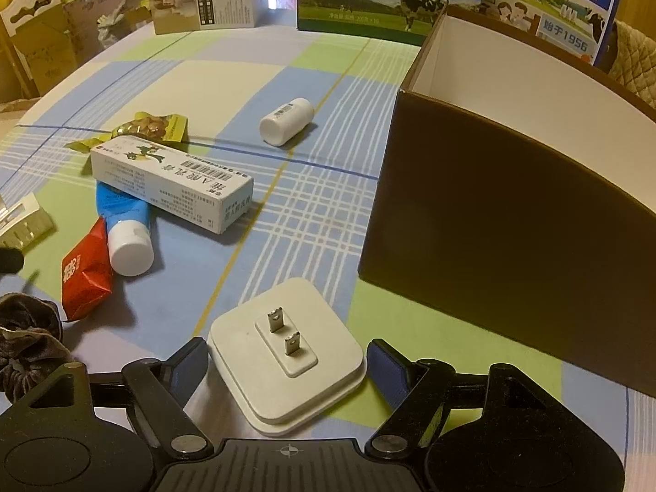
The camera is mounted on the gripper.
[request] I'm about to grab the white plug adapter near [280, 383]. How wide is it? Reply in plain English.
[reply] Best guess: 5.4 cm.
[request] What distance separates the brown box near [514, 205] from the camera? Reply in plain English.
[reply] 11.1 cm, roughly.
[request] Work out how far the white plug adapter near [280, 383] is from the camera's viewpoint. Reply in plain English.
[reply] About 12.5 cm.
[request] Tell me the distance between the brown box near [514, 205] and the white plug adapter near [280, 383]. Reply in plain English.
[reply] That's roughly 11.4 cm.
[request] For this photo, is the dark scrunchie near [20, 350] or the red snack packet near [87, 267] closer to the camera? Reply in plain English.
[reply] I'd say the dark scrunchie.
